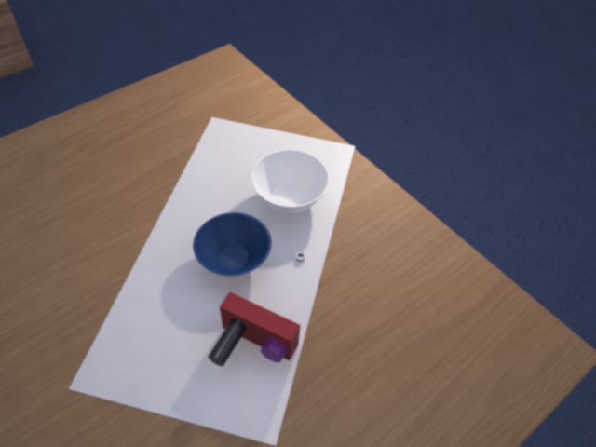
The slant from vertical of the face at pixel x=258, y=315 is 90°.
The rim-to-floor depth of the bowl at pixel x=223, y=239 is 4.2 centimeters.
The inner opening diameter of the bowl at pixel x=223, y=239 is 12.6 centimeters.
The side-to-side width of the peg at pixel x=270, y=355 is 3.6 centimeters.
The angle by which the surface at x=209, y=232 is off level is 51°.
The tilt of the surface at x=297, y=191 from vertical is 89°.
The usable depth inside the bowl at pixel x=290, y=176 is 6.2 centimeters.
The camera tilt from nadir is 38°.
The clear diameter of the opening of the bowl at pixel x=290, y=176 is 14.2 centimeters.
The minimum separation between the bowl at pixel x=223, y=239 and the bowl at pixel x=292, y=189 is 3.7 centimeters.
